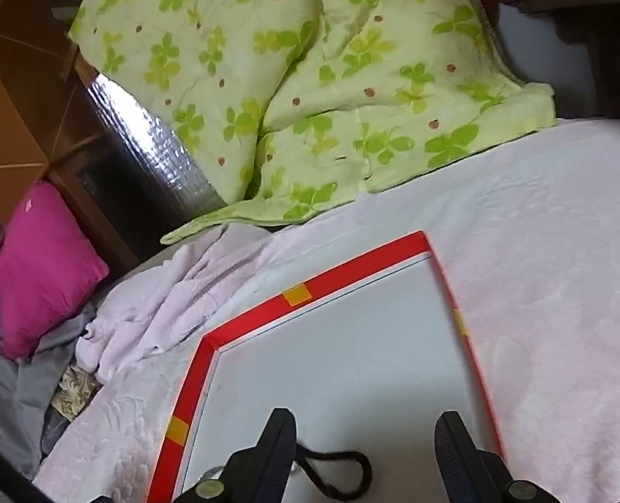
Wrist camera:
What distance is the point at <83, 294> from the camera at?
76.9 cm
Camera-wise, the point at <522, 401> or the point at <590, 271>, which is closer?
the point at <522, 401>
How much extra depth does the point at <72, 377> have over the point at <605, 406>?
48.9 cm
I'd like the distance from the camera to the point at <388, 112>.
67.7 cm
Range to the point at <500, 106>?
51.3 cm
